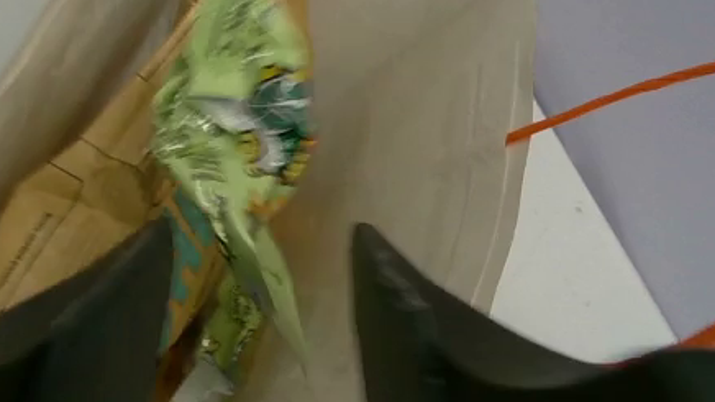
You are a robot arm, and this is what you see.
The distance from the camera to the paper bag at (451,89) is 26.4 centimeters.
The side of the gripper that the paper bag at (451,89) is on is the right.
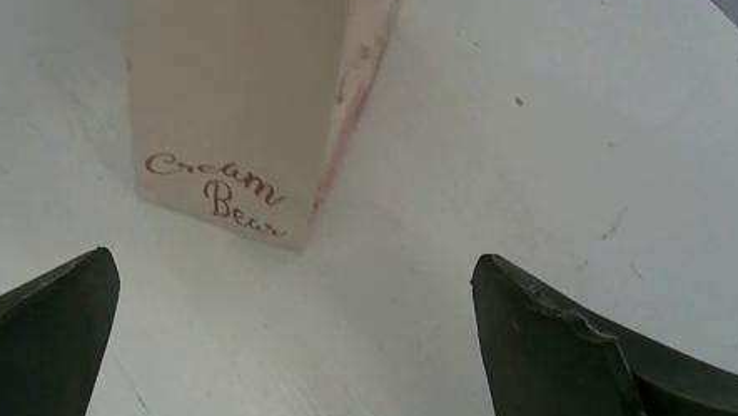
The distance from the camera to the cream boxy paper bag at (229,4) is 24.3 centimeters.
The side of the gripper that the cream boxy paper bag at (229,4) is on is the left.
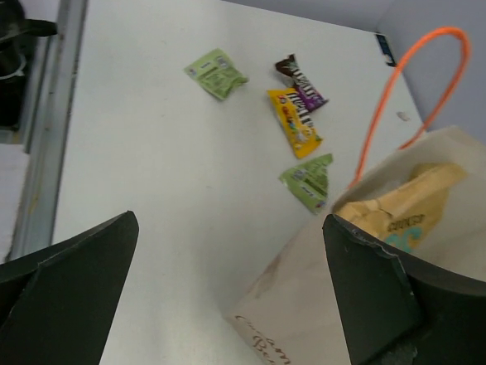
The distance from the camera to the packet at (401,214) is 27.4 centimeters.
The side of the gripper that the packet at (401,214) is on is the right.
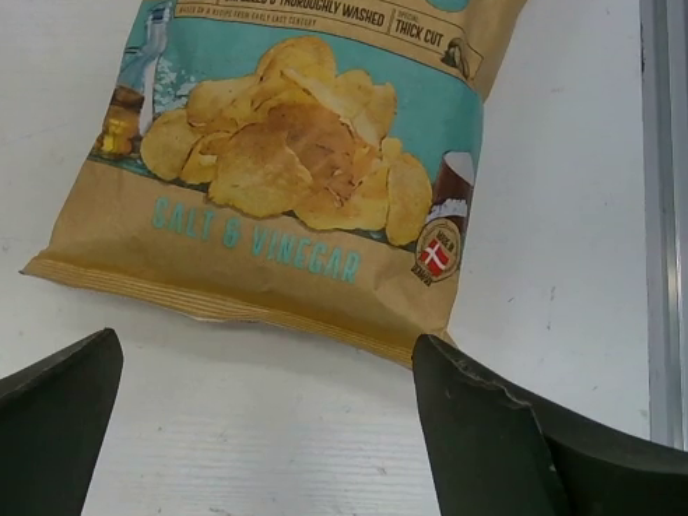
The distance from the camera to the crisp packet at (302,139) is 23.1 centimeters.
The side of the gripper that the crisp packet at (302,139) is on is the right.
